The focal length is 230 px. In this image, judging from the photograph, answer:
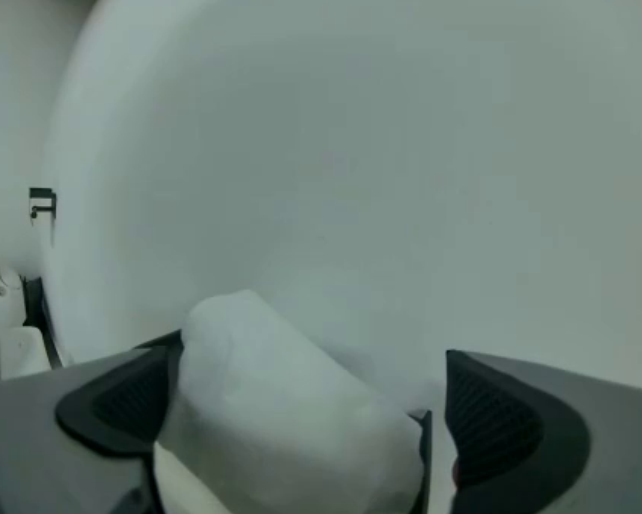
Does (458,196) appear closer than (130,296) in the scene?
Yes

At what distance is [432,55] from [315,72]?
7.9cm

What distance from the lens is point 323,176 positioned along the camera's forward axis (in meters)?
0.140

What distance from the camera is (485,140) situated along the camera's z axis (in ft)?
0.343

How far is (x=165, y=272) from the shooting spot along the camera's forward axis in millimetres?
204

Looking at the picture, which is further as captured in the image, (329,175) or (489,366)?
(329,175)

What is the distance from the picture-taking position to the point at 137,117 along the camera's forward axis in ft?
0.729

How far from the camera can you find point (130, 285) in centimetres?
23.3

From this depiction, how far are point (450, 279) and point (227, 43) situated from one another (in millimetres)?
275

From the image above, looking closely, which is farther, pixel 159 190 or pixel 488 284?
pixel 159 190

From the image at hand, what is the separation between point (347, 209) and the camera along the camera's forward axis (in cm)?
13.6

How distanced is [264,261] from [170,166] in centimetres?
15.2

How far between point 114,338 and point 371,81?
1.499ft

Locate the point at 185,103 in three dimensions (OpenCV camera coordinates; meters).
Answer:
(-0.138, -0.158, 0.182)

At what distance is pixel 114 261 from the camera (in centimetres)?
24.7

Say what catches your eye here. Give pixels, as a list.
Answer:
- roll (286, 445)

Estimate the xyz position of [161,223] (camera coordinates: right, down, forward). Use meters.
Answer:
(-0.166, -0.034, 0.204)

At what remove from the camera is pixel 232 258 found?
0.172 m
